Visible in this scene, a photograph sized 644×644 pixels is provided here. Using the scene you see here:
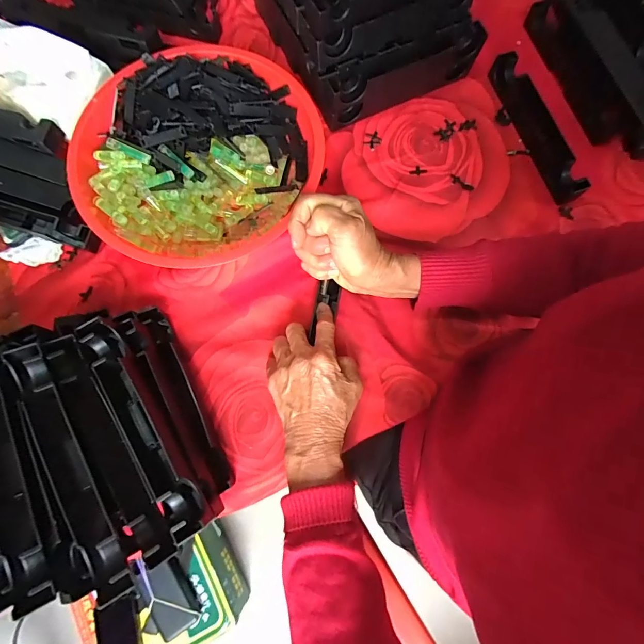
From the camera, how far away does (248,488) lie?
1.235 ft

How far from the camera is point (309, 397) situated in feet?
1.106

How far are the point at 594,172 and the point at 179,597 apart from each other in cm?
96.3

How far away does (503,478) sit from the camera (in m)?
0.218

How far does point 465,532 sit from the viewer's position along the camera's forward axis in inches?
9.42

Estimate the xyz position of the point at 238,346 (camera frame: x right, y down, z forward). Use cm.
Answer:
(-9.0, 2.6, 40.5)

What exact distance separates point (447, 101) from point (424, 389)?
37.0 cm

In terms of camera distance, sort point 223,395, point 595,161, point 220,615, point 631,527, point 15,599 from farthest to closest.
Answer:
1. point 220,615
2. point 595,161
3. point 223,395
4. point 15,599
5. point 631,527

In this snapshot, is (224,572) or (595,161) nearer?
(595,161)

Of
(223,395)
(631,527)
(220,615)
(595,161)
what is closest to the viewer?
(631,527)

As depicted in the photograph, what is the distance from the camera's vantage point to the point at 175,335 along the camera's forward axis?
0.411m

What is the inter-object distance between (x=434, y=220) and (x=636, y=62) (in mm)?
299

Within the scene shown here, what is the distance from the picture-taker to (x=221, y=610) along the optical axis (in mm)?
726

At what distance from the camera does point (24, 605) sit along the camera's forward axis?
0.251 metres

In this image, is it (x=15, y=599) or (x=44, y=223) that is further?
(x=44, y=223)

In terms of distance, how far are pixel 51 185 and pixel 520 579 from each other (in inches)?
21.05

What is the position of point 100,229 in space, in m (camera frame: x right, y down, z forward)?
(-0.211, -0.088, 0.360)

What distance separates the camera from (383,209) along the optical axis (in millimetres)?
431

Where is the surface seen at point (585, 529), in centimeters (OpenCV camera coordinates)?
(11.5, 9.0, 16.4)

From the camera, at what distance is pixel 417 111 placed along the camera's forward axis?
1.574 ft

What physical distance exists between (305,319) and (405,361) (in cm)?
11.8

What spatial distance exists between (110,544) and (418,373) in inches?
11.77

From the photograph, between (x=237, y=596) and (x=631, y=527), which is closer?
(x=631, y=527)
